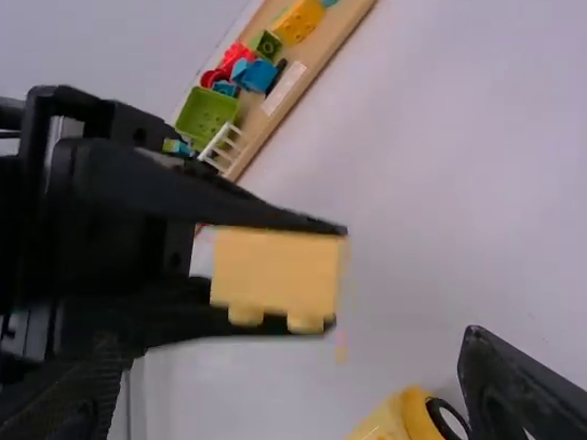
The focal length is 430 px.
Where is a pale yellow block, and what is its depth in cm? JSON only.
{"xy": [284, 272], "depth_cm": 10.8}
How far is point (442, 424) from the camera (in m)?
0.18
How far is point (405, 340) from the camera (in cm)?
23.9
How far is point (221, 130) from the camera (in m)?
0.46
